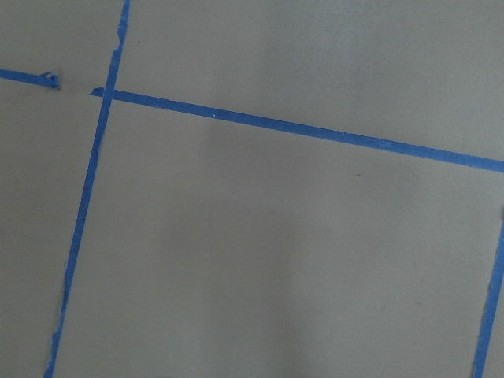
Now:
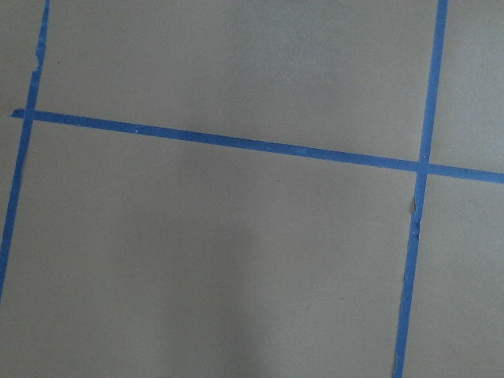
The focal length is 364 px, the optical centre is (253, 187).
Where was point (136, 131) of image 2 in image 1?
[213, 116]
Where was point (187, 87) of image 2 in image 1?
[267, 72]
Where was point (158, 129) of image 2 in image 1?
[235, 114]
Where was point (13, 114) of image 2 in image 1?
[93, 93]
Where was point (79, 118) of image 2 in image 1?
[157, 99]
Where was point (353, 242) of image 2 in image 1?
[435, 244]
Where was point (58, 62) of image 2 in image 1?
[139, 42]
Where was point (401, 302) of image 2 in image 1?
[483, 312]
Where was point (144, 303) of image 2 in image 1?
[212, 290]
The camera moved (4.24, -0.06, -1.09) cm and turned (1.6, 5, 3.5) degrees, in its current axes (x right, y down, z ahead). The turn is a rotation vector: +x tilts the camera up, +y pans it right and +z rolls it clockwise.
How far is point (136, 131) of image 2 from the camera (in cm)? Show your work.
Match in image 1: (213, 116)
Lens distortion: small
Corrected for the turn = (213, 116) rotated by (-1.6, -5, -3.5) degrees = (177, 129)
Parallax in x = 177 − 136 = 41 px
Pixels from centre = 177 − 253 = -76 px
Depth = (focal length × move right − pixels from centre × move ahead) / parallax = (364 × 4.24 − (-76) × (-1.09)) / 41 = (1543.36 − 82.84) / 41 = 1460.52 / 41 = 35.6 cm
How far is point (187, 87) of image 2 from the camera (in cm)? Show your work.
Match in image 1: (267, 72)
Lens distortion: small
Corrected for the turn = (267, 72) rotated by (-1.6, -5, -3.5) degrees = (229, 83)
Parallax in x = 229 − 187 = 42 px
Pixels from centre = 229 − 253 = -24 px
Depth = (focal length × move right − pixels from centre × move ahead) / parallax = (364 × 4.24 − (-24) × (-1.09)) / 42 = (1543.36 − 26.16) / 42 = 1517.2 / 42 = 36.1 cm
